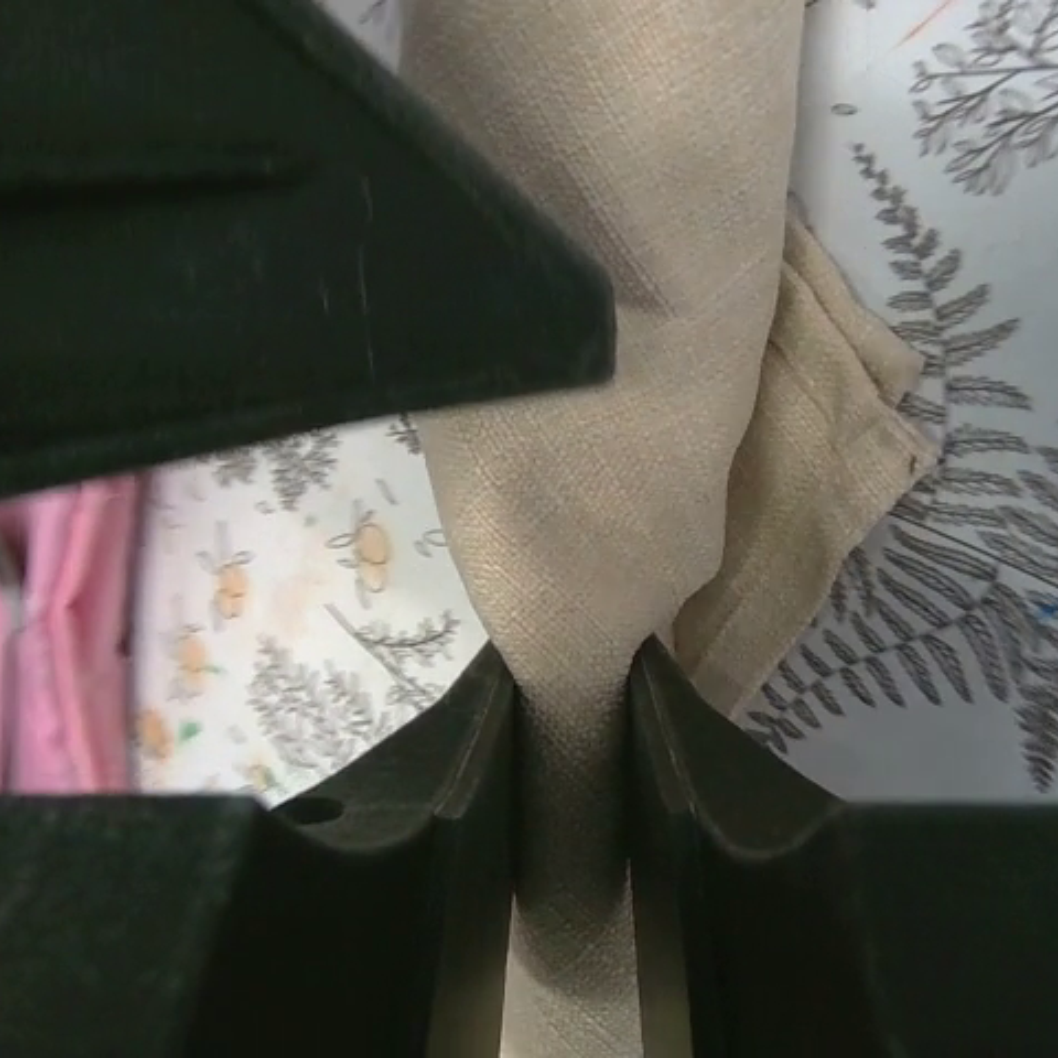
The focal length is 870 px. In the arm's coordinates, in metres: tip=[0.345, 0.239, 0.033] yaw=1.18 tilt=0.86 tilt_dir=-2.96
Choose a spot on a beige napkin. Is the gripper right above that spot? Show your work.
Beige napkin: at (704, 490)
Spot straight below the gripper: (629, 625)
Offset right in the image ~ 0.026 m
Offset up in the image ~ 0.030 m
Image right, in the arm's axes = (cos(yaw), sin(yaw)) = (cos(1.18), sin(1.18)) = (0.381, 0.925)
Image up, in the arm's axes = (-sin(yaw), cos(yaw)) = (-0.925, 0.381)
Move = offset right * image right + offset up * image up = 0.026 * (0.381, 0.925) + 0.030 * (-0.925, 0.381) = (-0.018, 0.035) m
New position = tip + move = (0.345, 0.239) + (-0.018, 0.035) = (0.327, 0.274) m
Length of the move = sqrt((-0.018)**2 + 0.035**2) = 0.039 m
Lined up (within 0.02 m)? 0.039 >= 0.02, so no
